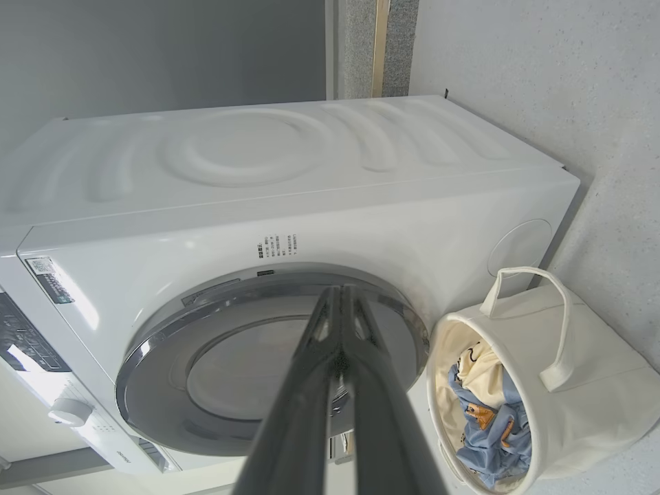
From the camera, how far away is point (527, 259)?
1.867ft

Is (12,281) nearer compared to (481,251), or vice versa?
(12,281)

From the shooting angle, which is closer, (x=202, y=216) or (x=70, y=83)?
(x=202, y=216)

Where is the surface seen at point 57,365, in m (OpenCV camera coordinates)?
(-0.385, 0.166, 0.467)

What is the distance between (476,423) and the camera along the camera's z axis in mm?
465

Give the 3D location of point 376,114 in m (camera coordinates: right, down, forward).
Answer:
(0.092, -0.266, 0.699)

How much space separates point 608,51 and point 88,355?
2.770 feet

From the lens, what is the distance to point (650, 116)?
16.45 inches

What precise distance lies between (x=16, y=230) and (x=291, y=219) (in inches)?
12.30

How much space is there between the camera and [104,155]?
536 millimetres

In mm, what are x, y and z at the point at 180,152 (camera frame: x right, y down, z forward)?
(-224, -140, 523)

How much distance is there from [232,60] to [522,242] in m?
1.15

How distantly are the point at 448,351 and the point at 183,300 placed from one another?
1.555ft

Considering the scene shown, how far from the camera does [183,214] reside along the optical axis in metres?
0.41

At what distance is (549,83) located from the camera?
56.6 cm

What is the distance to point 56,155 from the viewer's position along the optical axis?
54.9 centimetres

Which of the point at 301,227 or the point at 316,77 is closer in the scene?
the point at 301,227

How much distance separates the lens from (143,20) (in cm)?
111.7

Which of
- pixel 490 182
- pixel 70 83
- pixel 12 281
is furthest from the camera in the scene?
pixel 70 83

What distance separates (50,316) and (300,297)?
0.32m

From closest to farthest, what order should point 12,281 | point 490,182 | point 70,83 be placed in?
point 12,281, point 490,182, point 70,83

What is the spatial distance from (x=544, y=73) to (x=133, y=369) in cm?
77.5

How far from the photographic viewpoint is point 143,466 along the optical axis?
645 millimetres
